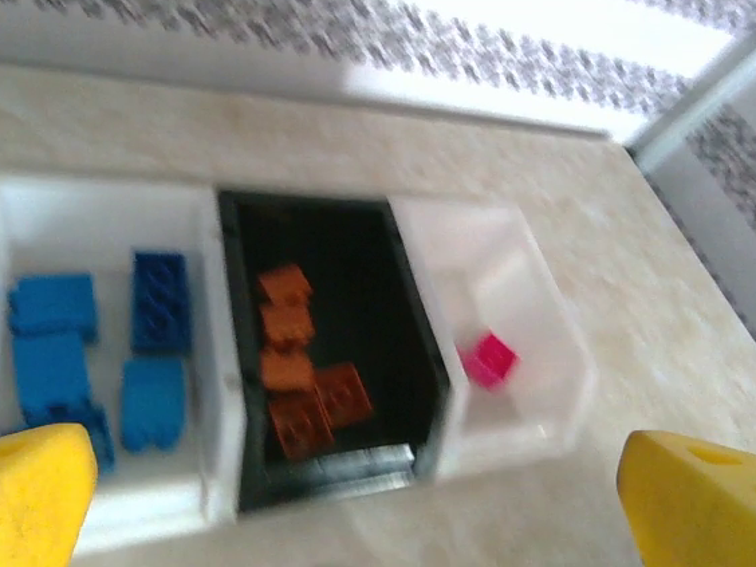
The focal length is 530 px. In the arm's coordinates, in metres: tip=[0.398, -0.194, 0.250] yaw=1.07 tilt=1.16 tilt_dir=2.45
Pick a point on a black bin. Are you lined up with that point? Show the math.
Black bin: at (349, 245)
Going straight down, the gripper lands: below the image
Offset right in the image ≈ 0.074 m
Offset up in the image ≈ 0.214 m
Image right, in the arm's axes = (cos(yaw), sin(yaw)) = (cos(1.07), sin(1.07)) = (0.480, 0.877)
Image up, in the arm's axes = (-sin(yaw), cos(yaw)) = (-0.877, 0.480)
Move = offset right · image right + offset up · image up = 0.074 · (0.480, 0.877) + 0.214 · (-0.877, 0.480) = (-0.152, 0.168) m
Goal = tip + move = (0.398, -0.194) + (-0.152, 0.168) = (0.246, -0.026) m
Length of the move = √((-0.152)² + 0.168²) = 0.227 m
Lined up (within 0.02 m)? 0.227 ≥ 0.02, so no
